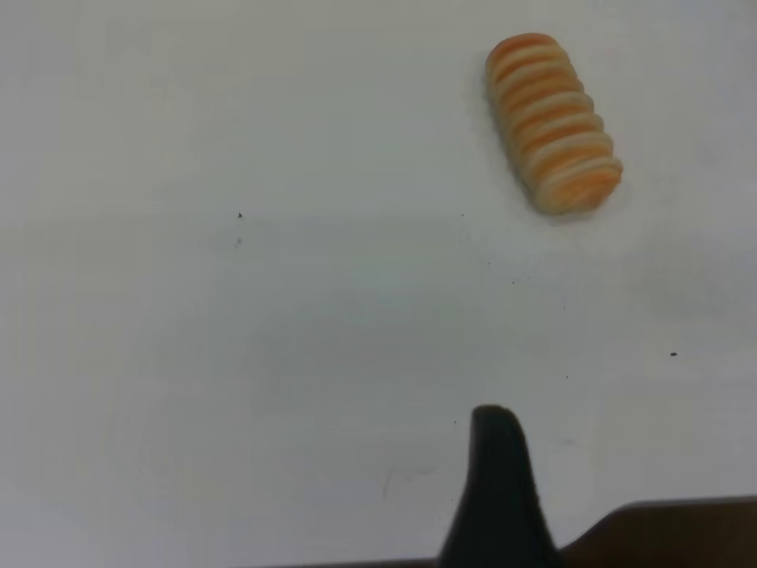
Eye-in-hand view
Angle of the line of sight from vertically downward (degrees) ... 27 deg
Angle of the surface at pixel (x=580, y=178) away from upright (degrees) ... 68 deg
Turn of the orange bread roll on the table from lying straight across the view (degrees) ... 76 deg
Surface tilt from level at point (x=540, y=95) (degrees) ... 15 deg
